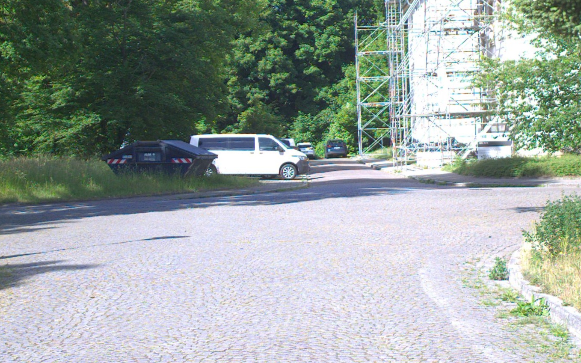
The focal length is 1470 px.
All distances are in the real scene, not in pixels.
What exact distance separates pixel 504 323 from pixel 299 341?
219cm

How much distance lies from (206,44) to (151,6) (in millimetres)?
3934

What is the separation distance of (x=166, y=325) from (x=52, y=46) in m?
50.6

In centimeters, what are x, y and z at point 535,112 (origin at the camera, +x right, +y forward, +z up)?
(858, 5122, 240)

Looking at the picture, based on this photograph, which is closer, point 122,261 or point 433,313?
point 433,313

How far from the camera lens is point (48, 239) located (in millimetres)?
26133

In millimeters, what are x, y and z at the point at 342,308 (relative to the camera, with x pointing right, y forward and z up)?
(502, 14029, -1207)

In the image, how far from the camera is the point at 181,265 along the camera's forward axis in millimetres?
19121

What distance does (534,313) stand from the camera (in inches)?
521

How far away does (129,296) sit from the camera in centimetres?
1585

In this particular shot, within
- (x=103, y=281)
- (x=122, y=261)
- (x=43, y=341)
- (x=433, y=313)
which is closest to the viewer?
(x=43, y=341)

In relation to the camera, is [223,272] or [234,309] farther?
[223,272]

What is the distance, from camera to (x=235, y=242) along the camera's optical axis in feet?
75.3

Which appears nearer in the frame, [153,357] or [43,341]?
[153,357]

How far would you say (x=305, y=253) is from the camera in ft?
66.6

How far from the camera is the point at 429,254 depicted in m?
19.7

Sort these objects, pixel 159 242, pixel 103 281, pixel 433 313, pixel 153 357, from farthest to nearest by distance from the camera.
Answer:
pixel 159 242
pixel 103 281
pixel 433 313
pixel 153 357

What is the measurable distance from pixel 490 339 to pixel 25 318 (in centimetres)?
515

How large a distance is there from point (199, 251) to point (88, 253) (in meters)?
1.99

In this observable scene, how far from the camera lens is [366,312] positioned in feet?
45.4

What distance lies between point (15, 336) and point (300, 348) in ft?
10.1

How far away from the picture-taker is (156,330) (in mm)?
12898

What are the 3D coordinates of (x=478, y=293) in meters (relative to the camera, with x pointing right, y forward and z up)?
(1.94, 15.10, -1.15)
